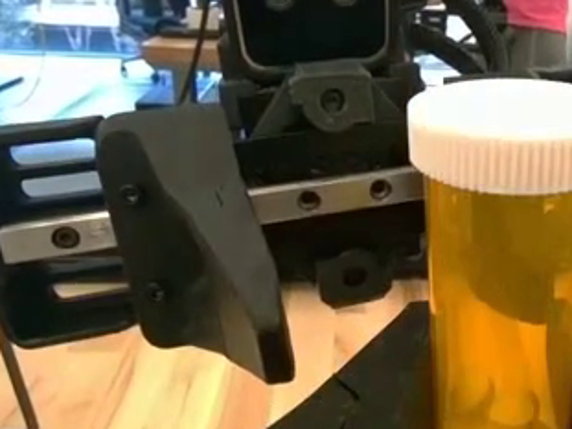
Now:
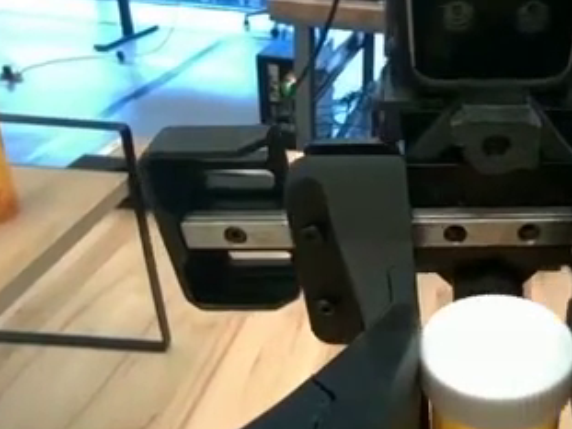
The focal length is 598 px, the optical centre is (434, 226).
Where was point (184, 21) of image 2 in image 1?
[53, 71]
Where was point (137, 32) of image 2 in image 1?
out of view
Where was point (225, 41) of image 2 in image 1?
[100, 90]
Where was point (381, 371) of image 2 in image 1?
on the gripper
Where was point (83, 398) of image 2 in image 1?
out of view
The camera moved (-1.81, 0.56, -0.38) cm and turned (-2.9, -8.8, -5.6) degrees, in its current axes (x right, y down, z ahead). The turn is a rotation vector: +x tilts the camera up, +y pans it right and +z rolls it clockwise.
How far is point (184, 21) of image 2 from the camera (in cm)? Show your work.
Match in image 1: (53, 71)
Lens distortion: small
Without the rotation = (53, 71) rotated by (2.9, 8.8, 5.6) degrees = (183, 22)
Parallax in x = 183 - 184 = -1 px, too small to triangulate
Depth ~ 399.9 cm
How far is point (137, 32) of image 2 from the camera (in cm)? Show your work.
Match in image 1: out of view, so can't triangulate
Depth ~ 397.2 cm
